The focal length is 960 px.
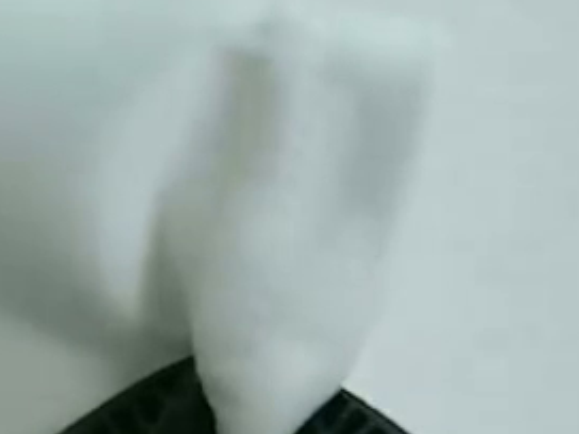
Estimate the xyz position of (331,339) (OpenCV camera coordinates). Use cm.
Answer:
(0.6, 1.8, 13.9)

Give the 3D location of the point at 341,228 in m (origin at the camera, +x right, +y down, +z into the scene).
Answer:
(0.008, 0.002, 0.142)

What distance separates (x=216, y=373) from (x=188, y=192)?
0.086 feet

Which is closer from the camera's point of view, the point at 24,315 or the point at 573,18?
the point at 24,315

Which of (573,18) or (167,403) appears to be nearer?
(167,403)

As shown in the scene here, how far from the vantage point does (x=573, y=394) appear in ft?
0.498

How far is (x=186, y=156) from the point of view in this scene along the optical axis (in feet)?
0.449

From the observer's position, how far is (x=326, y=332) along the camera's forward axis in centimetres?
13.9

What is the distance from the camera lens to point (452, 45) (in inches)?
5.97

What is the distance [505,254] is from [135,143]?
2.39 inches

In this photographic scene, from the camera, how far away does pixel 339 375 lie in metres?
0.136

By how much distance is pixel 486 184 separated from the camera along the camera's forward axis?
0.499 ft

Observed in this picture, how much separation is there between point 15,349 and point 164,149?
3.5 cm

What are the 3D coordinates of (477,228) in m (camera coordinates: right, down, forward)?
(0.030, 0.002, 0.151)

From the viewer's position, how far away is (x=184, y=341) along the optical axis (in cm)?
13.8

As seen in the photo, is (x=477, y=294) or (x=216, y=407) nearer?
(x=216, y=407)

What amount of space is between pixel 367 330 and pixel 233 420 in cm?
2.7

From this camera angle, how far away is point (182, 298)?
0.137 metres

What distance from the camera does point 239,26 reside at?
138 millimetres

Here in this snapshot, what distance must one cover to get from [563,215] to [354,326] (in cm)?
4.0

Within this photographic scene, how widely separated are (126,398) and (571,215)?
0.078 m
